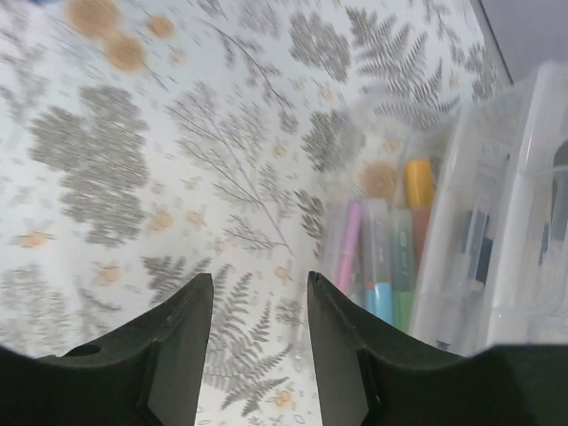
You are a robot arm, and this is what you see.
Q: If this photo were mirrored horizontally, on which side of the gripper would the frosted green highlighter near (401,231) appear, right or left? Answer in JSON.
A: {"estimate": "left"}
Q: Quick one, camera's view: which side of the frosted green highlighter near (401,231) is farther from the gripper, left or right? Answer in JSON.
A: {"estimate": "right"}
